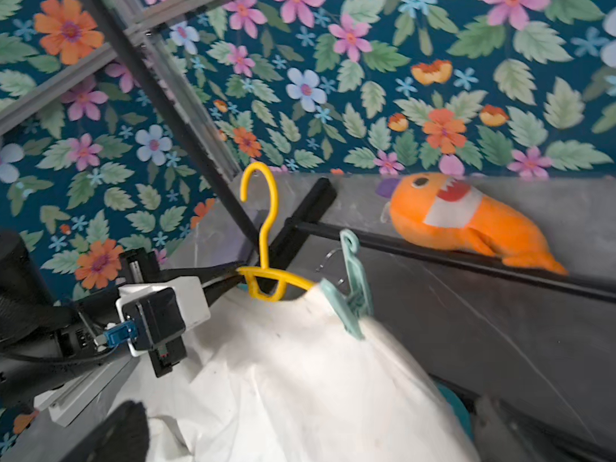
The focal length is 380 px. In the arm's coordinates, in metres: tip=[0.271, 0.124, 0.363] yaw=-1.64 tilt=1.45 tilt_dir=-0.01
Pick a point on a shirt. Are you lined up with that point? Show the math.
Shirt: at (299, 402)
Where the gripper would land if lowered vertically: below the picture
Offset right in the picture ≈ -0.066 m
Offset up in the picture ≈ 0.095 m
Picture right, in the arm's axes = (cos(yaw), sin(yaw)) = (cos(-1.64), sin(-1.64)) = (-0.069, -0.998)
Picture up, in the arm's axes = (-sin(yaw), cos(yaw)) = (0.998, -0.069)
Move = offset right · picture right + offset up · picture up = -0.066 · (-0.069, -0.998) + 0.095 · (0.998, -0.069) = (0.099, 0.059) m
New position = tip + move = (0.271, 0.124) + (0.099, 0.059) = (0.370, 0.183) m
Length of the move = √(0.099² + 0.059²) = 0.115 m
Lined up (within 0.02 m)? 0.115 ≥ 0.02, so no
